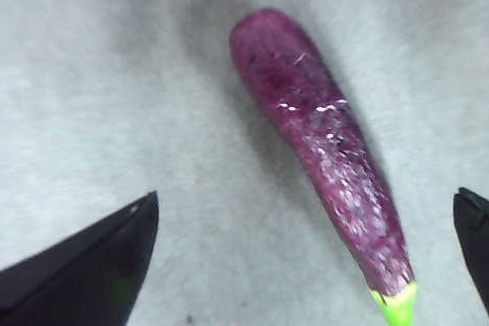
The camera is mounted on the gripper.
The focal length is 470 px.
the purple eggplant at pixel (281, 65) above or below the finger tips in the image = above
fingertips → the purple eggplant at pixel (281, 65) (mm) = 89
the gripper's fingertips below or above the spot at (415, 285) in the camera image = above
